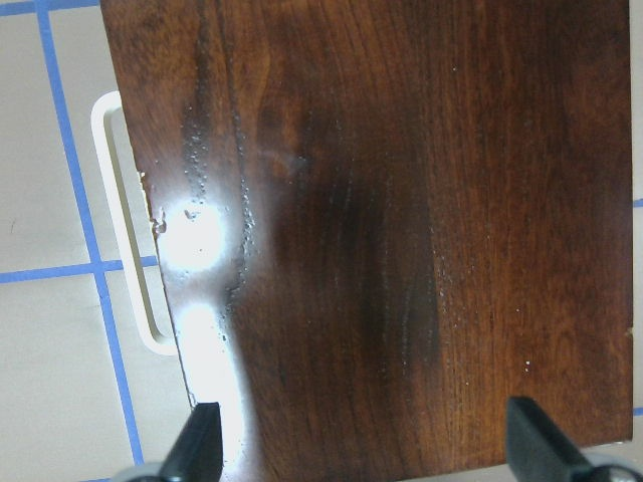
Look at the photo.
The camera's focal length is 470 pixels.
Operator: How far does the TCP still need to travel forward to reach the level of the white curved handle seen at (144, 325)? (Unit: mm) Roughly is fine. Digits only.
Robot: 144
